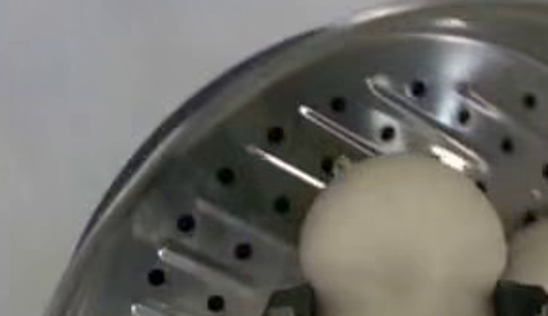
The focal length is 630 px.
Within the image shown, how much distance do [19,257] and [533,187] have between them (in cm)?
28.9

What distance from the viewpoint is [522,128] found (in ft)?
0.873

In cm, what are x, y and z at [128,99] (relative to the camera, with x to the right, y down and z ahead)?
(-8.4, -3.4, 38.9)

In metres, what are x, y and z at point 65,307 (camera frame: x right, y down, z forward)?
(-0.056, 0.041, 0.182)

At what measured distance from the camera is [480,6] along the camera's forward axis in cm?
18.5

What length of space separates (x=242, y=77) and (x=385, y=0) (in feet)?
0.847

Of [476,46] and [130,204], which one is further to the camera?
[476,46]

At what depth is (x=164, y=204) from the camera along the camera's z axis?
242 mm

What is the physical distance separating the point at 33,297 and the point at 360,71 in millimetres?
249

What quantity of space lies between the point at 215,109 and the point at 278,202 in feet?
0.282

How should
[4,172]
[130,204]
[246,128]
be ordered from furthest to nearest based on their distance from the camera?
[4,172]
[246,128]
[130,204]

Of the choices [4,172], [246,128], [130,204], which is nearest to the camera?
[130,204]

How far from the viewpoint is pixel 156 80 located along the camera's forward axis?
39.1cm

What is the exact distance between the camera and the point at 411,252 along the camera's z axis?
221mm

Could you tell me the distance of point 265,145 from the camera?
249 mm

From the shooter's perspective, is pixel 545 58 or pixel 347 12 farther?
pixel 347 12

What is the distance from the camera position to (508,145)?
0.269m

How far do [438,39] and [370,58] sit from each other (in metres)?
0.031

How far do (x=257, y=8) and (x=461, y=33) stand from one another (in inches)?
6.79

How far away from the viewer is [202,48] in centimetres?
39.4

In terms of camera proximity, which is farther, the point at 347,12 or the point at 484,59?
the point at 347,12

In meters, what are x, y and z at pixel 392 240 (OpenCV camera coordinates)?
(0.043, 0.030, 0.223)

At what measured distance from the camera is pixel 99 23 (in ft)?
1.261
